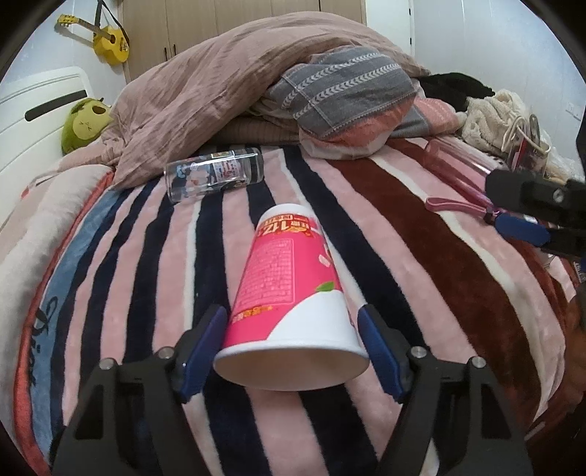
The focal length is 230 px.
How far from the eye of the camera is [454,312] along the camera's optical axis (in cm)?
14.2

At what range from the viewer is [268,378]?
0.11m

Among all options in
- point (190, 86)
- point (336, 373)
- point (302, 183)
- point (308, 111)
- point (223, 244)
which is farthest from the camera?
point (190, 86)

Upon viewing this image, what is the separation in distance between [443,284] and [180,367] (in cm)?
19.8

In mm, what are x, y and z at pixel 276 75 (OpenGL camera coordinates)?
(-31, 316, -354)

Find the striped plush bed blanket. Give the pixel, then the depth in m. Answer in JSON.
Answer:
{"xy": [421, 256], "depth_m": 0.186}

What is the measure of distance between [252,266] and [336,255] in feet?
0.31

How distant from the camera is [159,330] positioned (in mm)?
152

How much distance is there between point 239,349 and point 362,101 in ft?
1.23

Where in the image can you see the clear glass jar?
(214, 175)

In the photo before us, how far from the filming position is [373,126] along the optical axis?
322 mm

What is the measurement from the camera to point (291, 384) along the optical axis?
4.36 inches

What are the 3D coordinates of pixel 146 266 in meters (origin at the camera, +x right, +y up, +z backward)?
(-0.158, -0.029, -0.205)

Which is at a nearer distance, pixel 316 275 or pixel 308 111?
pixel 316 275

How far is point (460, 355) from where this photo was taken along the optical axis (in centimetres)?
11.8

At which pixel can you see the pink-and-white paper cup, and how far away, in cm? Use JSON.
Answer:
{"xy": [289, 289], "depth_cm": 10.3}

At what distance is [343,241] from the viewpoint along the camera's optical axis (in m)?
0.21

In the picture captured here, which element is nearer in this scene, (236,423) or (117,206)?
(236,423)

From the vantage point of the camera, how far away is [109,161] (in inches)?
16.28

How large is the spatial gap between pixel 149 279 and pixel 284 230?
154mm
